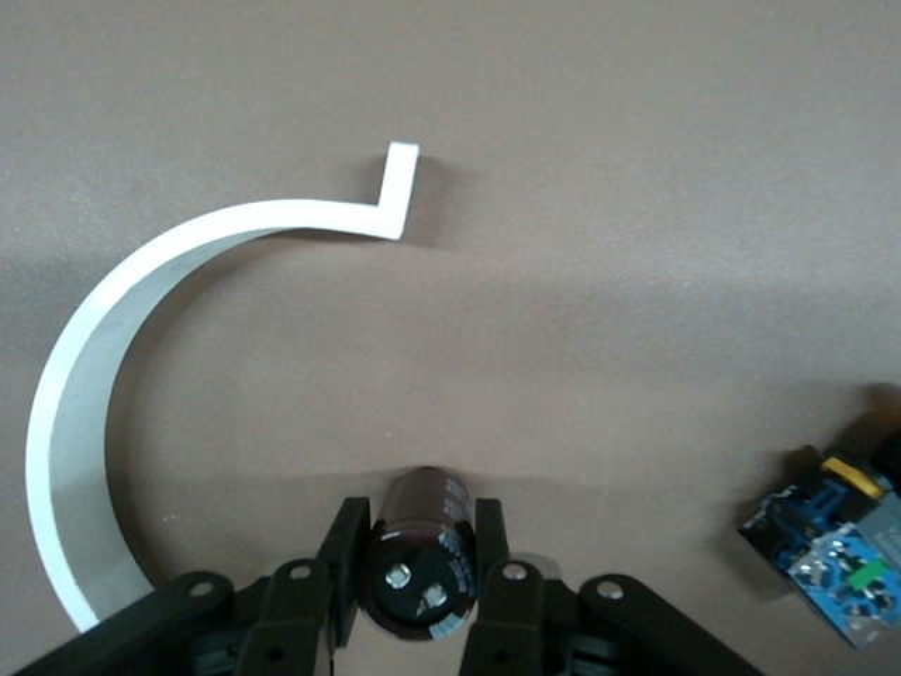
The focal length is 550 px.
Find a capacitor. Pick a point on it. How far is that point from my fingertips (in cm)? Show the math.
Where the fingertips would meet: at (420, 550), depth: about 16.4 cm
Capacitor: at (420, 554), depth: about 13.0 cm
Ahead = object depth - fingertip depth = 13.0 - 16.4 = -3.4 cm
Right of the fingertips: about 0.2 cm
Down from the fingertips: about -1.2 cm
Distance = sqrt(ahead^2 + right^2 + down^2) = sqrt((-3.4)^2 + 0.2^2 + (-1.2)^2) = 3.6 cm
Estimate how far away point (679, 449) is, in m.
0.178
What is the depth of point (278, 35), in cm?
16.0
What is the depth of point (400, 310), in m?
0.170
